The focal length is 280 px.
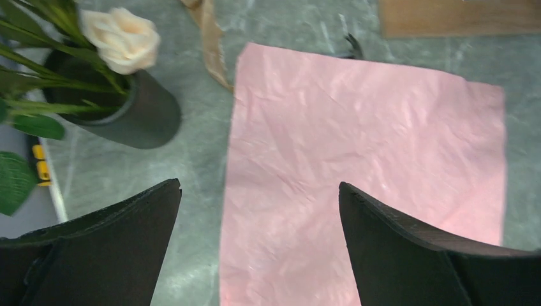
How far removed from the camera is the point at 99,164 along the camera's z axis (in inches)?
16.04

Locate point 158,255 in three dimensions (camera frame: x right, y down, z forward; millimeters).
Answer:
(-50, 46, 124)

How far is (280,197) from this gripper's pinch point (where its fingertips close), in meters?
0.32

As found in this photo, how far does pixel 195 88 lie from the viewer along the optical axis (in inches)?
17.15

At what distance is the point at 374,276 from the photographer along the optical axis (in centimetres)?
9.8

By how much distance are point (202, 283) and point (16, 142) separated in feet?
1.12

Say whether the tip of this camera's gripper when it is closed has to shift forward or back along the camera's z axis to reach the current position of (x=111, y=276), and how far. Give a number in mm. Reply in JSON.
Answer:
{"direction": "back", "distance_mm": 63}

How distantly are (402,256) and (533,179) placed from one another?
717mm

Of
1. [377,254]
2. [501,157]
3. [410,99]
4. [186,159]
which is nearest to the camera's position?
[377,254]

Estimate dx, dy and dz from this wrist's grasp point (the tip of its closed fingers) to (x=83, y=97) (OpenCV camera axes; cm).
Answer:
(-15.5, -6.7, 8.6)

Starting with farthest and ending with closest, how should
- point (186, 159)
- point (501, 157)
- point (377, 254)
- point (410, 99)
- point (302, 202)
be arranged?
1. point (501, 157)
2. point (410, 99)
3. point (302, 202)
4. point (186, 159)
5. point (377, 254)

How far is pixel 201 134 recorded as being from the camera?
43.7 centimetres

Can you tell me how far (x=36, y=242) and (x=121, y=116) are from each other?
174 millimetres

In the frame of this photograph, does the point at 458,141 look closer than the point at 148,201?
No

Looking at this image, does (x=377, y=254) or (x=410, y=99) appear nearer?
(x=377, y=254)

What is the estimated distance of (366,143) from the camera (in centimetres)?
49.2

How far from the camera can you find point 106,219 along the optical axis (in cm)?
9.0

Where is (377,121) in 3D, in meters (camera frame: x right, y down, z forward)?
(0.195, -0.060, 0.496)

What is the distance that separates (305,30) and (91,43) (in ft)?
1.16

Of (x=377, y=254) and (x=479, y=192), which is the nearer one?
(x=377, y=254)

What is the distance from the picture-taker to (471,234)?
21.10 inches

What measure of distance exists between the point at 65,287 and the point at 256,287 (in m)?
0.43

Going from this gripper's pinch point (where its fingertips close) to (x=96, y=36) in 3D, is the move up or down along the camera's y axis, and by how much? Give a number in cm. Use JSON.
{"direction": "up", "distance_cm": 10.1}

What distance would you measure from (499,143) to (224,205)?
0.55 meters

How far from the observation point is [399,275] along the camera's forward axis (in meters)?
0.08

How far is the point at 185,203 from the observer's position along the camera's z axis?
1.416 feet

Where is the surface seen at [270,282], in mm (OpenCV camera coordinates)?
(1, 212, 455)
